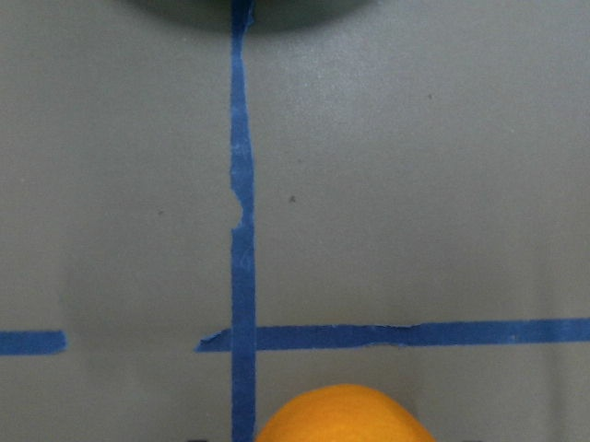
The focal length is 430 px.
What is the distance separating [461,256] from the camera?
0.179 metres

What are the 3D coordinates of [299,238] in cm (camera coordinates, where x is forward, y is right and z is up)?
(17.8, 0.1, -0.8)

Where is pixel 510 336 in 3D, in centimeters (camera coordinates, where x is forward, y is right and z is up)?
(17.8, 8.9, -4.9)

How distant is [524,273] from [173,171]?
6.04 inches

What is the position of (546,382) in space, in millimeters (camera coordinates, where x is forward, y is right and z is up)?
(177, 104, -68)

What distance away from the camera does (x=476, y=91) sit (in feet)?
0.604

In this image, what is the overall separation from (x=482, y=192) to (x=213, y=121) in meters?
0.118

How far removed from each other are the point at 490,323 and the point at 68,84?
20.4 cm

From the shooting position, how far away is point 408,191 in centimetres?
18.1

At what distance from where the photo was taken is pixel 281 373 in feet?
0.571

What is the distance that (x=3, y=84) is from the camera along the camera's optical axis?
17.8 centimetres

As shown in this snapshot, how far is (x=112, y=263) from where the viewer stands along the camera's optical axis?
0.574 feet

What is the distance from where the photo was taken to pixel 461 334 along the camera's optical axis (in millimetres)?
177

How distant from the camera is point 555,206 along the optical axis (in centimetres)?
18.2

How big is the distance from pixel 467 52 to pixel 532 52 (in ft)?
0.094

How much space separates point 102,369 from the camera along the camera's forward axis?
0.172 meters

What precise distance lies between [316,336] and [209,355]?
0.044 meters

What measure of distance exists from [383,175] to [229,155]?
0.066 metres
